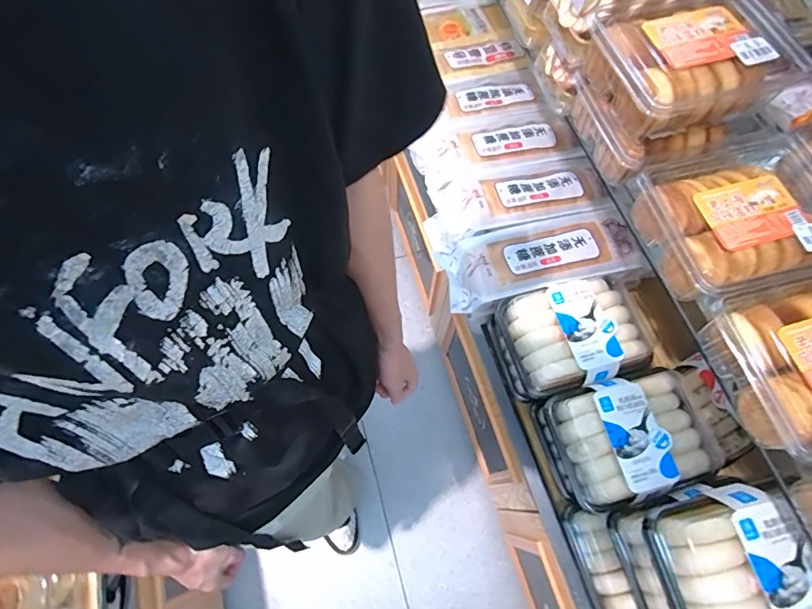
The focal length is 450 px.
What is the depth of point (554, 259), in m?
0.70
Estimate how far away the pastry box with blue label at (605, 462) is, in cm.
61.9
